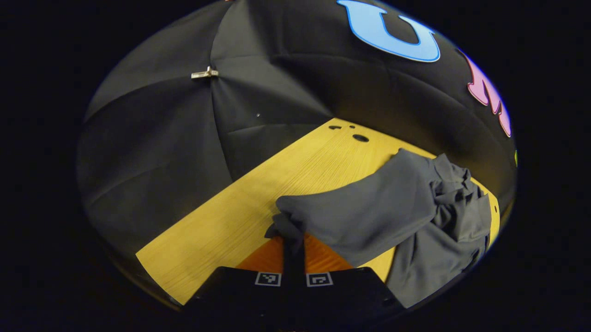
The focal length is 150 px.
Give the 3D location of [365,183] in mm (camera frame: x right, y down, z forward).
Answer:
(133, 29, 256)

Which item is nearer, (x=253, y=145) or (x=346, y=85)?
(x=346, y=85)

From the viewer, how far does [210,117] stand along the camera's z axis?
1.453 feet

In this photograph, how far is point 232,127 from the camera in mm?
506

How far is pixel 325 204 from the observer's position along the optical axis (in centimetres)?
21.2

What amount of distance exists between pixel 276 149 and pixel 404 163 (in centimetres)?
48.2

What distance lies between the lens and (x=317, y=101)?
0.508 metres

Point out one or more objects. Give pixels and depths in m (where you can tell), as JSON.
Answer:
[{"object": "bunched shoulder", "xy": [455, 184]}, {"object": "counter", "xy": [239, 207], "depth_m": 0.208}]

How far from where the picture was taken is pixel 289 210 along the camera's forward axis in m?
0.197

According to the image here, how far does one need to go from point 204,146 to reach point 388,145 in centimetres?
64.9

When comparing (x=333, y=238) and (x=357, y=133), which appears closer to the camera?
(x=333, y=238)

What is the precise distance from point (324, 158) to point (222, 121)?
16.02 inches

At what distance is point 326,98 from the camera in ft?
1.584

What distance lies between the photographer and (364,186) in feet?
0.820

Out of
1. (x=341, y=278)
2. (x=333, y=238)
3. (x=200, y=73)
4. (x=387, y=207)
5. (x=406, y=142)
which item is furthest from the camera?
(x=406, y=142)

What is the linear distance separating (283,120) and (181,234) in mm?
536

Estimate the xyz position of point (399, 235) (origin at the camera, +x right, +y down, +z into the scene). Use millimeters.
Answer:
(148, 107, 152)

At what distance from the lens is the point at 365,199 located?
224mm
